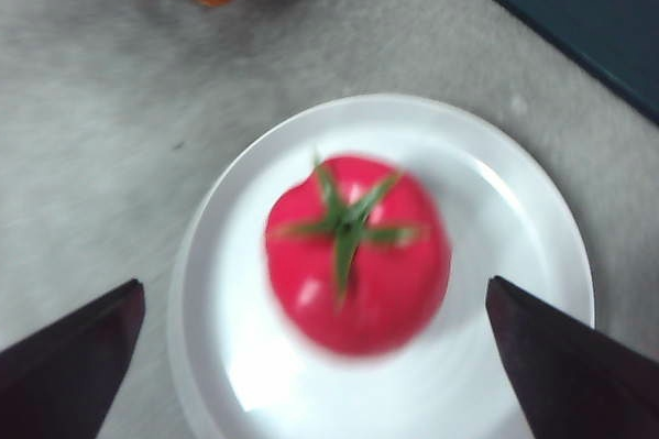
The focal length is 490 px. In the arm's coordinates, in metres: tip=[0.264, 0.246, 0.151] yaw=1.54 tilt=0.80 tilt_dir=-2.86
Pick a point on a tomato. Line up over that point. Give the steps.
Tomato: at (357, 254)
Spot straight below the gripper: (367, 319)
Offset right in the image ~ -0.003 m
Offset up in the image ~ 0.022 m
Image right, in the arm's axes = (cos(yaw), sin(yaw)) = (cos(1.54), sin(1.54)) = (0.031, 1.000)
Image up, in the arm's axes = (-sin(yaw), cos(yaw)) = (-1.000, 0.031)
Move = offset right * image right + offset up * image up = -0.003 * (0.031, 1.000) + 0.022 * (-1.000, 0.031) = (-0.022, -0.002) m
Target = tip + move = (0.264, 0.246) + (-0.022, -0.002) = (0.242, 0.244) m
Length of the move = sqrt((-0.022)**2 + (-0.002)**2) = 0.022 m
Lined up to begin with (within 0.02 m)? 0.022 >= 0.02, so no
